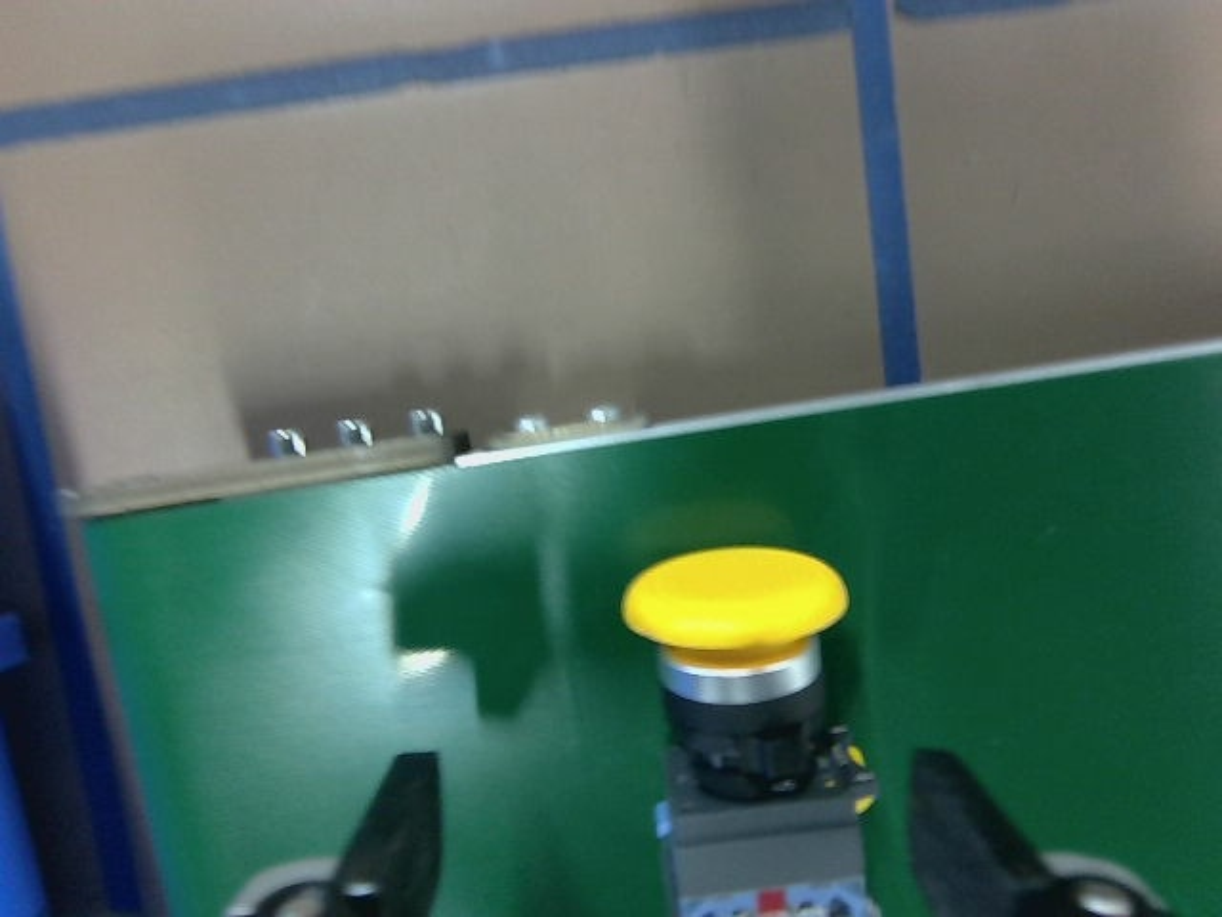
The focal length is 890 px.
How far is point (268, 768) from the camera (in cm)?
18.1
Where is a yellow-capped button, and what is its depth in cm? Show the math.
Pixel: (757, 600)
Endpoints: (625, 599), (846, 599)
Size in pixels = 846 - 625 = 221 px
Physical size ≈ 4.3 cm
Distance from the camera = focal length × physical size / size in pixels = 890 × 4.3 / 221 = 17.3 cm
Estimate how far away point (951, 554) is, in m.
0.18
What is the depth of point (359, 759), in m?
0.18
